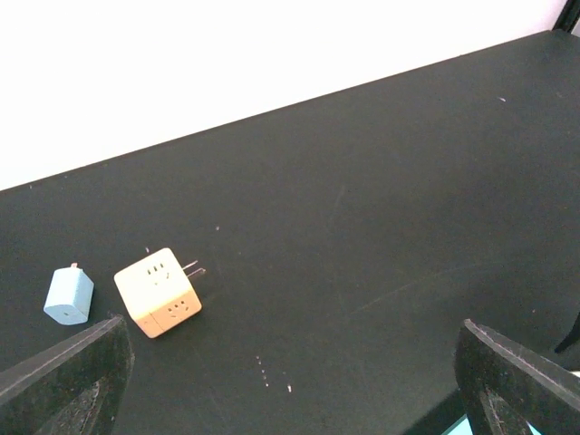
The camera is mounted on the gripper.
Please report the distance between the lens and pixel <134, 271>. (Unit: inches)
Answer: 13.2 inches
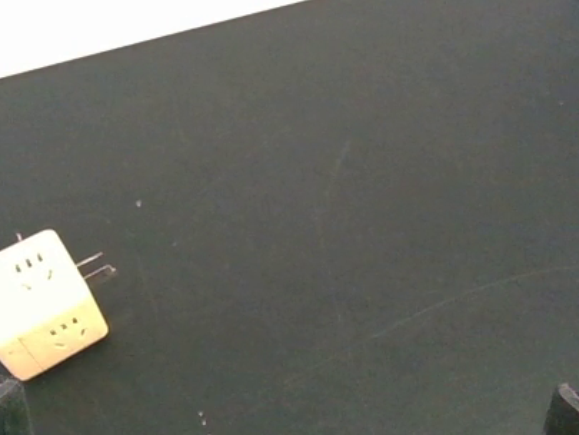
Please report the distance between the lens and pixel <56, 189>. (Unit: inches)
Answer: 16.5 inches
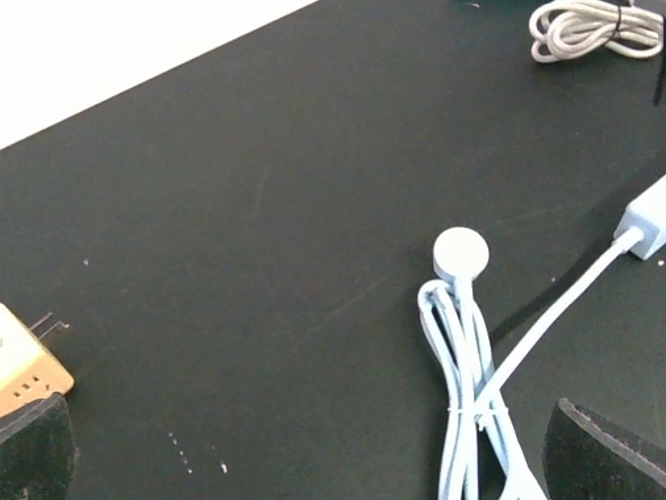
Please report the distance between the lens and pixel <287, 48>. (Unit: inches)
Answer: 22.8 inches
